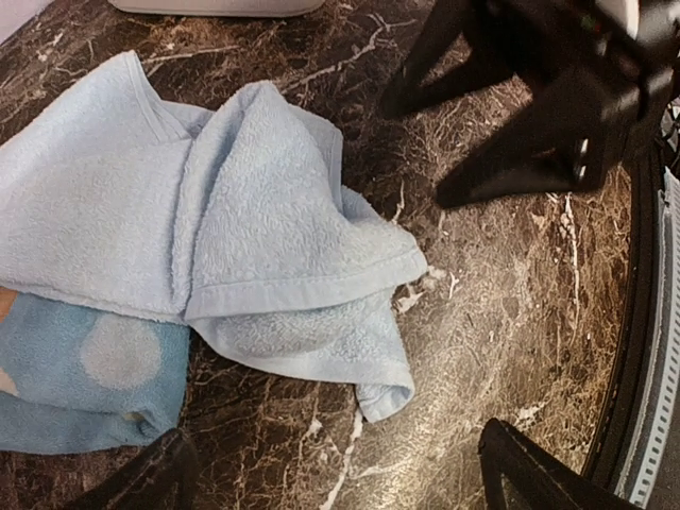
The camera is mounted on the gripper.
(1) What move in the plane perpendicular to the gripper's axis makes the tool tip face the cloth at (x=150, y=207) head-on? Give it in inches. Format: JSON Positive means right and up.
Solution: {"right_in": -3.9, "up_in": 1.6}
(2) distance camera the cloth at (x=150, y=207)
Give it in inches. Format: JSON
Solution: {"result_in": 6.9}
